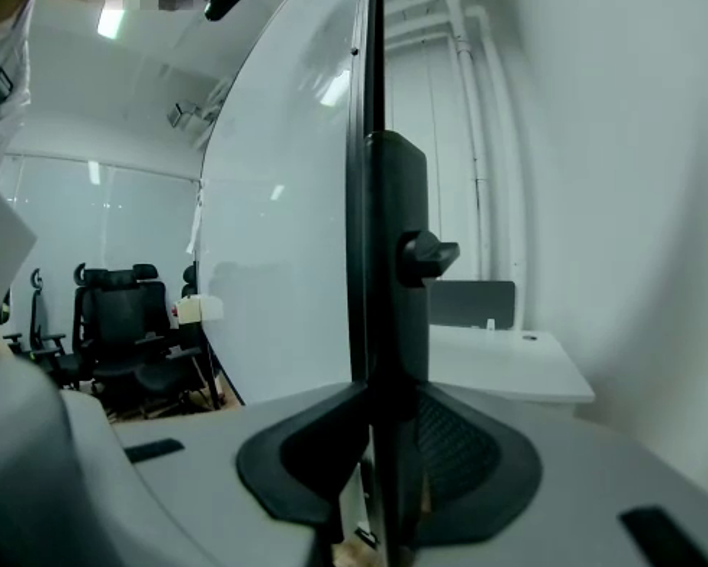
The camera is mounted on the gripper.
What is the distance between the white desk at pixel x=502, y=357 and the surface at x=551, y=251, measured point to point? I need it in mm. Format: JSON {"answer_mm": 711}
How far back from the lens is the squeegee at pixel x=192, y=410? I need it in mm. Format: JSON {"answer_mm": null}
